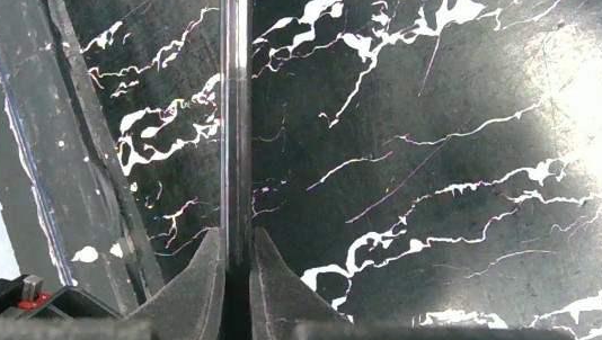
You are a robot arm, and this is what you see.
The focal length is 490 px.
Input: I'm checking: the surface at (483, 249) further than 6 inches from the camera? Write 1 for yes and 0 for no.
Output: 1
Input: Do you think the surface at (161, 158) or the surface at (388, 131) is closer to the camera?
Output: surface at (388, 131)
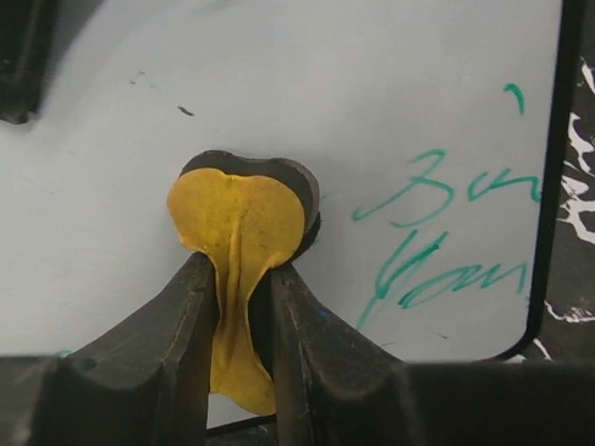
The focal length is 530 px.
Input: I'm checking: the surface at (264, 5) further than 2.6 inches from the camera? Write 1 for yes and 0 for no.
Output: 1
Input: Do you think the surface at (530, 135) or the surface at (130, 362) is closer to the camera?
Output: surface at (130, 362)
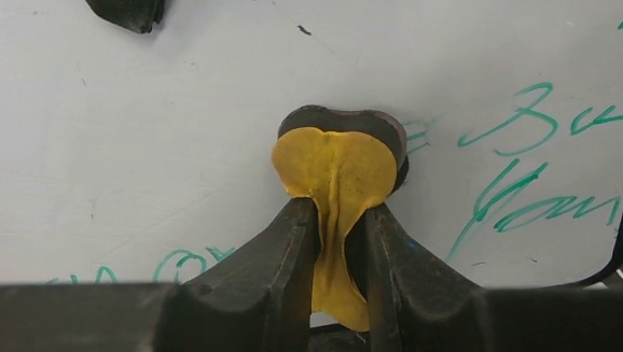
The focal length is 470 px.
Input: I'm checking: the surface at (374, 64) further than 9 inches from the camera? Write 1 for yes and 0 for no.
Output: 0
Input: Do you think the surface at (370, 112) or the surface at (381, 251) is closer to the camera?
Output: surface at (381, 251)
